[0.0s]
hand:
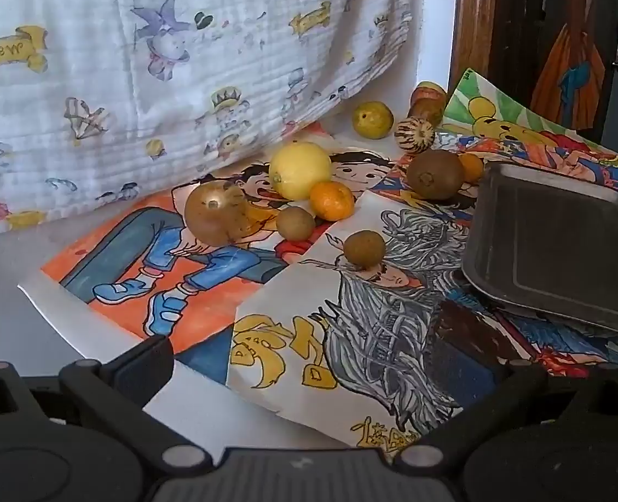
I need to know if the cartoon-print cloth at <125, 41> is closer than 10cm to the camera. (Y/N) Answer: N.
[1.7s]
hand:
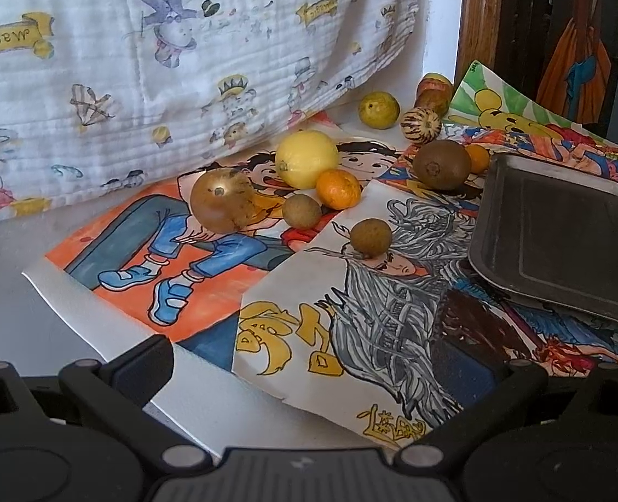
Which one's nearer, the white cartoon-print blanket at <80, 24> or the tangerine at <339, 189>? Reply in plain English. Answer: Looks like the white cartoon-print blanket.
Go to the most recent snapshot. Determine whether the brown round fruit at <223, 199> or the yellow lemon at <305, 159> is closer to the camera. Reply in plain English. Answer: That would be the brown round fruit.
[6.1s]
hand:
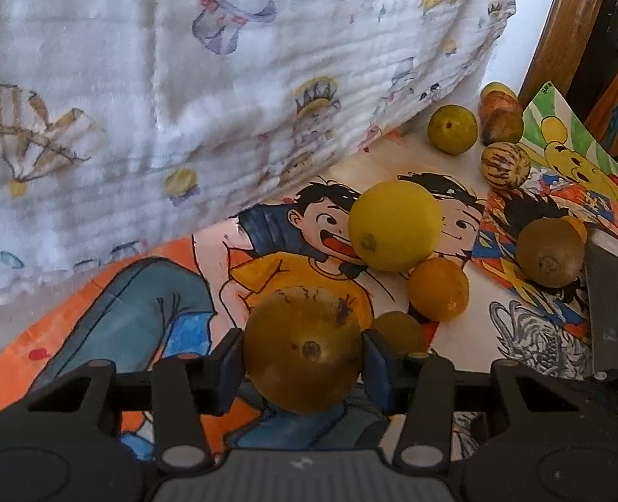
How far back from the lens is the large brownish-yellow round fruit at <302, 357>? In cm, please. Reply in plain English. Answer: I'd estimate 12.8cm.
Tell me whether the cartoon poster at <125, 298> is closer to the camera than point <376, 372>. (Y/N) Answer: N.
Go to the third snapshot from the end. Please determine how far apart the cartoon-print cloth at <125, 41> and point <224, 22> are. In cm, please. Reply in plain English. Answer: Roughly 9.5cm in a straight line.
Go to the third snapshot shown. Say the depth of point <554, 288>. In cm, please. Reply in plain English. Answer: Depth: 28.2cm.
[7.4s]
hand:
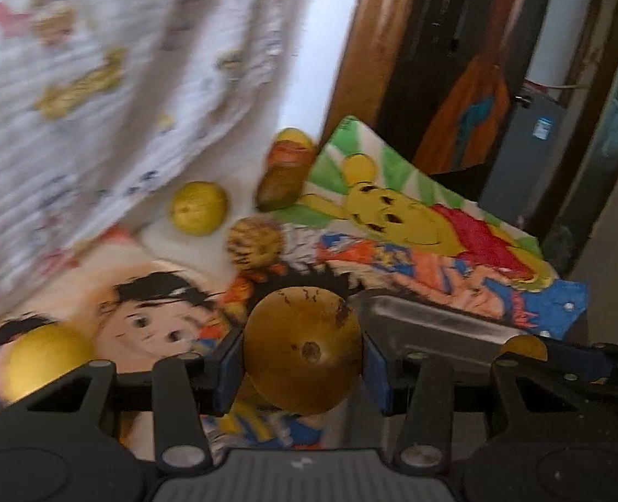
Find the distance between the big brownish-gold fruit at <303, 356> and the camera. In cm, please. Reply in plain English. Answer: Close to 12.9cm.
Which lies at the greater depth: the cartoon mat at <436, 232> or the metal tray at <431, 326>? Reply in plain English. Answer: Farther: the cartoon mat
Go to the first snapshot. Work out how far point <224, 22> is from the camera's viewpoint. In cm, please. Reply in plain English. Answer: Roughly 29.6cm from the viewpoint.
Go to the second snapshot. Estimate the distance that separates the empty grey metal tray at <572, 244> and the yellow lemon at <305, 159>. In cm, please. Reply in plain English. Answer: Somewhere around 25.8cm.
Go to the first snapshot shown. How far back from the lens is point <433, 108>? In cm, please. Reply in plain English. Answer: Somewhere near 59.5cm.
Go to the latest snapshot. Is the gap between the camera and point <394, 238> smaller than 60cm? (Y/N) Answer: Y.
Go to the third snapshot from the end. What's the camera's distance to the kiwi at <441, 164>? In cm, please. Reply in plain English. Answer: Approximately 36.9cm.
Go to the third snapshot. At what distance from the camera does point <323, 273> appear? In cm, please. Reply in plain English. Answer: Maybe 23.7cm.
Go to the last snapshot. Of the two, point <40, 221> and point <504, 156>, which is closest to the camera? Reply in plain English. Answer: Point <40, 221> is closest.
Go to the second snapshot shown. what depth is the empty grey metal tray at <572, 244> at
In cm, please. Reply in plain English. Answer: The empty grey metal tray at <572, 244> sits about 31.7cm away.
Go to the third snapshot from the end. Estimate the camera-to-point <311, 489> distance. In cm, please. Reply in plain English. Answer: Maybe 5.3cm.
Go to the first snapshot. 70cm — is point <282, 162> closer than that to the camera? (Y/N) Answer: Y.
